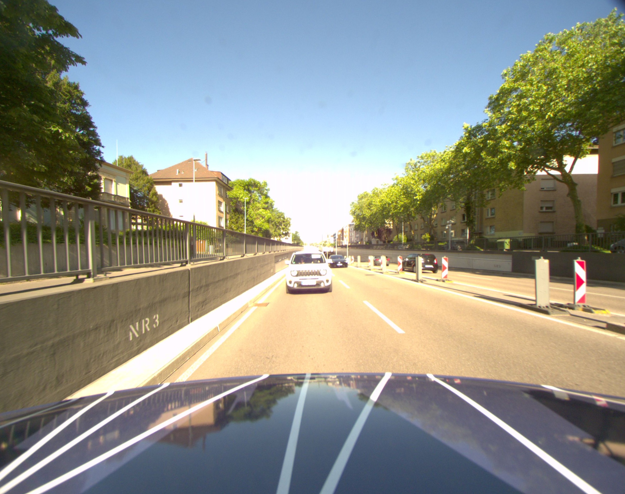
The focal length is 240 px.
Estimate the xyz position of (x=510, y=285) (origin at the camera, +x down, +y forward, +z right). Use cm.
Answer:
(182, 1110, 917)

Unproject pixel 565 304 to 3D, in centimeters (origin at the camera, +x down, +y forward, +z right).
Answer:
(171, 713, 753)

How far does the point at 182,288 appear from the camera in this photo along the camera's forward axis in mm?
4401

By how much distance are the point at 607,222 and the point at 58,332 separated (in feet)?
120

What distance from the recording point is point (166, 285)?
12.9ft

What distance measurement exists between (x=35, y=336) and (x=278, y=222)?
6672 centimetres

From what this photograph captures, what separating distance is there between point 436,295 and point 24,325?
944 centimetres

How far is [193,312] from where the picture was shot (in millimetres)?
4831

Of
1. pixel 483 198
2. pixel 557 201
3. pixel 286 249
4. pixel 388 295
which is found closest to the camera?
pixel 388 295

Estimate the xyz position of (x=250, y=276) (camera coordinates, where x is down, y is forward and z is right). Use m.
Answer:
(1.22, 9.61, -2.58)

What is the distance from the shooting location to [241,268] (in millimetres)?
8428

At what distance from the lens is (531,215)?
31.4 meters

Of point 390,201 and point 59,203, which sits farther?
point 390,201

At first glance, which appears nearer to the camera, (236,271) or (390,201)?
(236,271)

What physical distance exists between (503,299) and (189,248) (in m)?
9.24

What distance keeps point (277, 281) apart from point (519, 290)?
11.2 metres

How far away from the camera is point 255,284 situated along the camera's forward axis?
34.6 feet

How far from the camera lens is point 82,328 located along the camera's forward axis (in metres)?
2.45

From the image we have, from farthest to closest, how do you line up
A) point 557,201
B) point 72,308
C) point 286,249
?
point 557,201
point 286,249
point 72,308

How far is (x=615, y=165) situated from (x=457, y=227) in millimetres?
23421

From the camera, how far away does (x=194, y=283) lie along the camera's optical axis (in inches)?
193

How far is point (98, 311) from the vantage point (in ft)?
8.74

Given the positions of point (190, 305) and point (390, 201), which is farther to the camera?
point (390, 201)
